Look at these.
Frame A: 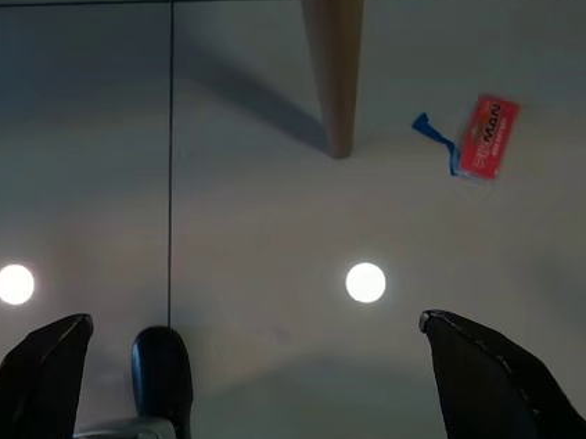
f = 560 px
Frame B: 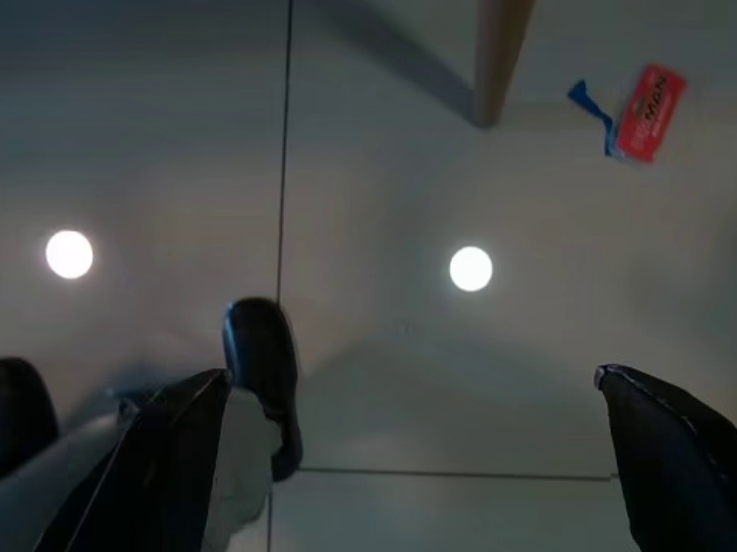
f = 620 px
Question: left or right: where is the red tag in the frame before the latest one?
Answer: Right.

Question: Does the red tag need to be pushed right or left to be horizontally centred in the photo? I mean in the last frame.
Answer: Left.

